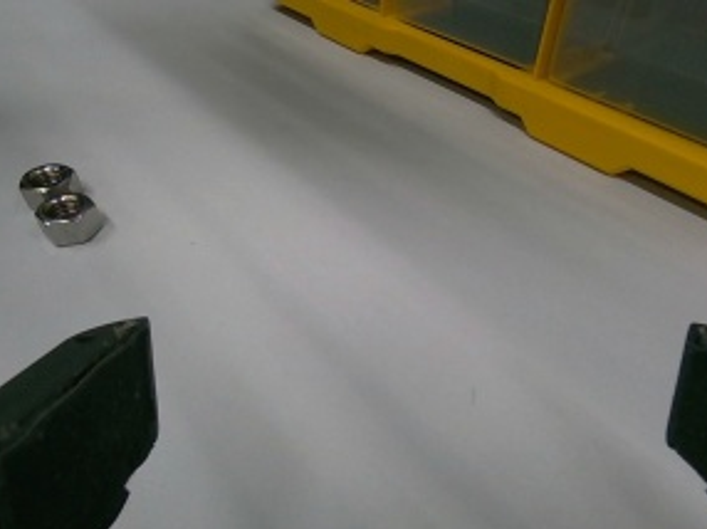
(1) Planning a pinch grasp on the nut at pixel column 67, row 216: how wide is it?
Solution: 2.2 centimetres
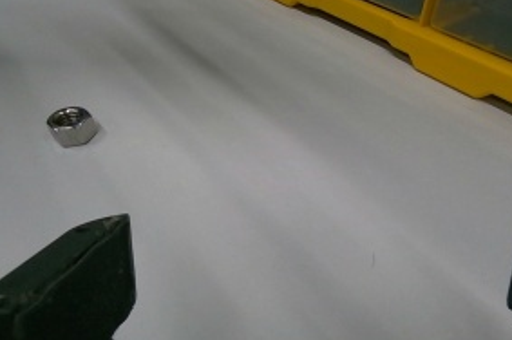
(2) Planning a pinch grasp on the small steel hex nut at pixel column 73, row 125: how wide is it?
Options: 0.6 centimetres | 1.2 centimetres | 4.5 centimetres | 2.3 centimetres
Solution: 2.3 centimetres
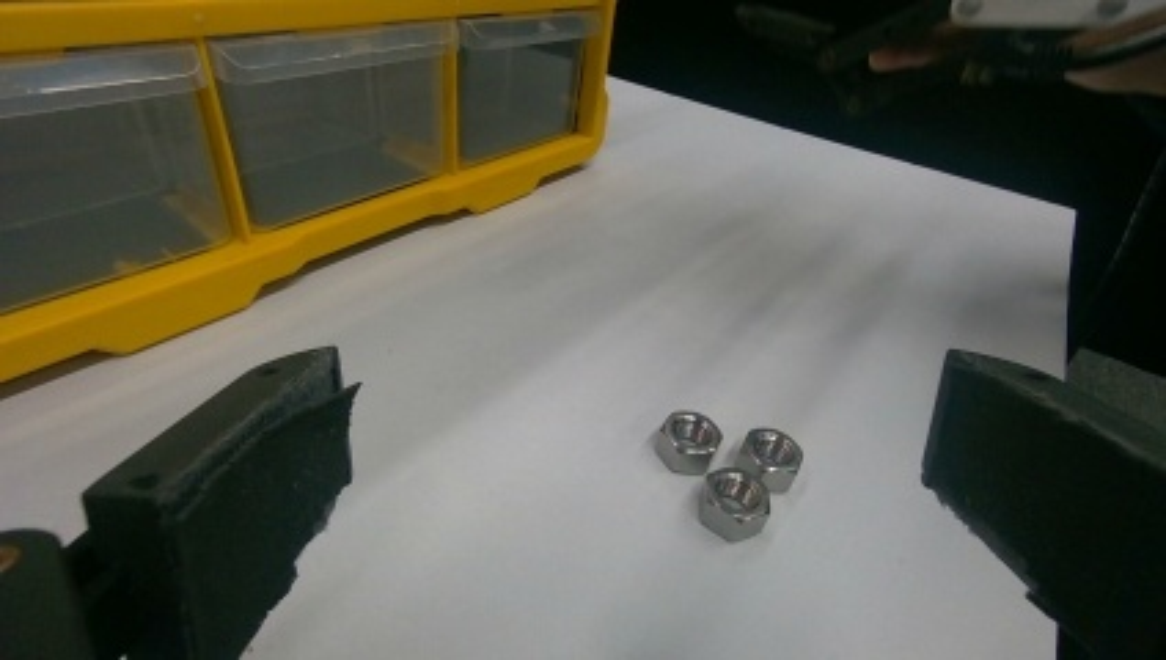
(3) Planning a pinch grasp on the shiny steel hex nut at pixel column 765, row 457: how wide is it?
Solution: 1.9 centimetres
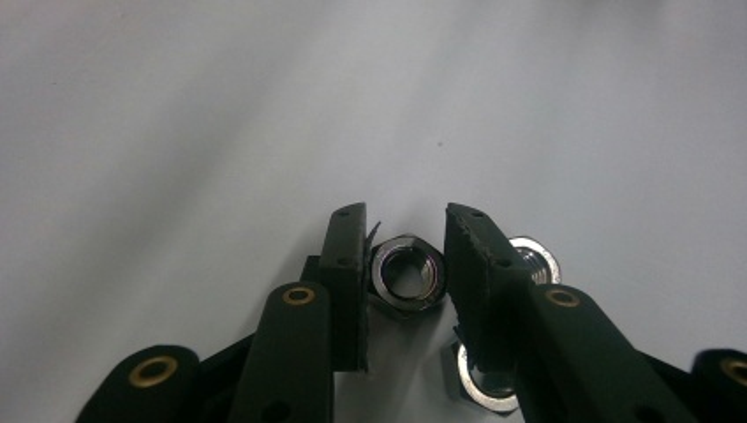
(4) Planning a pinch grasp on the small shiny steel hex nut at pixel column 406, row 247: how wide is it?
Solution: 1.8 centimetres
